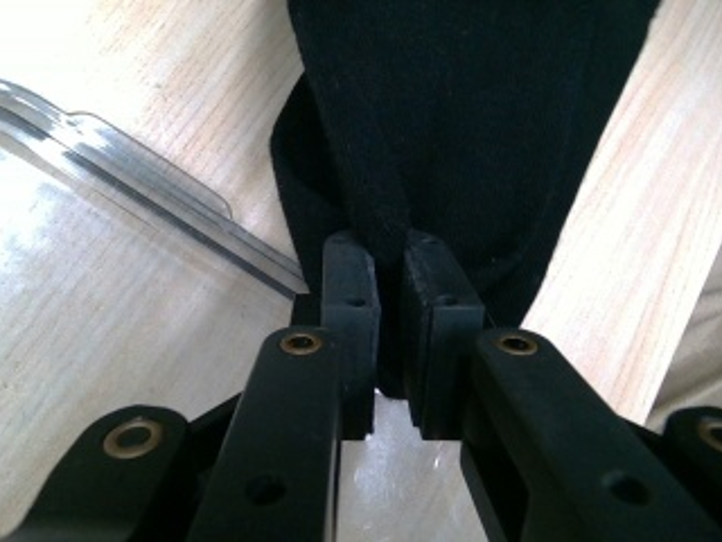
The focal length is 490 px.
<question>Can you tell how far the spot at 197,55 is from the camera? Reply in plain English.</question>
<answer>The z-distance from the camera to the spot at 197,55 is 123 mm.</answer>
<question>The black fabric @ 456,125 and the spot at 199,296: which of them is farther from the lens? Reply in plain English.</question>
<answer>From the camera's viewpoint, the farther of the black fabric @ 456,125 and the spot at 199,296 is the black fabric @ 456,125.</answer>
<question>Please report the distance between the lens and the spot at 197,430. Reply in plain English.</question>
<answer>In camera coordinates, the spot at 197,430 has a depth of 70 mm.</answer>
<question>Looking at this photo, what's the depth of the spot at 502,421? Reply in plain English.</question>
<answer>The z-distance from the camera to the spot at 502,421 is 67 mm.</answer>
